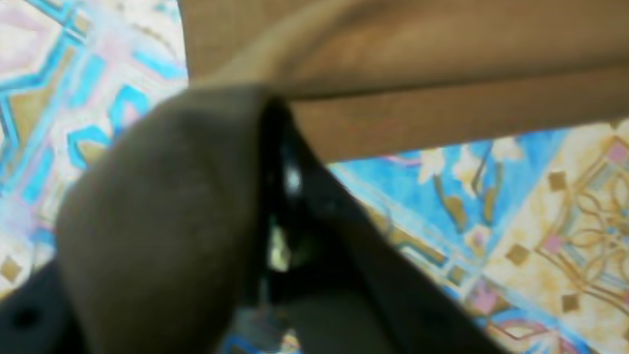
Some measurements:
Input: Please report the distance between the lens and the point at <357, 180>. In mm, please.
Output: 196 mm.
Input: For this photo, is the point at <174, 27> or the point at <19, 337> closer to the camera?
Output: The point at <19, 337>.
Input: what is distance of the point at <2, 204> to the camera
In mm, please.
Output: 175 mm.
Input: Tell me whether the point at <10, 8> is closer to the camera than the point at <440, 164>.
Output: Yes.
Input: What is the depth value of the point at <393, 174> (mm)?
Output: 201 mm.
Input: What is the direct line distance between the point at <2, 204> and the point at <174, 27> (mm)?
Output: 95 mm.
